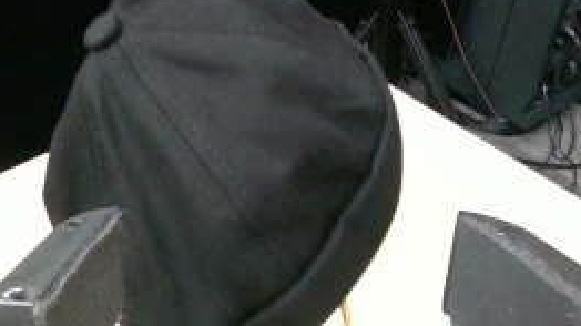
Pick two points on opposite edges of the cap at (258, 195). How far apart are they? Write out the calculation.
Real span ~ 13.7 cm
Edge pixels: (78, 72), (364, 268)
Span in pixels = sqrt((364 - 78)**2 + (268 - 72)**2) = 347 px
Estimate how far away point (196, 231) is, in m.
0.171
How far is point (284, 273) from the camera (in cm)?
17.6
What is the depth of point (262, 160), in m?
0.171
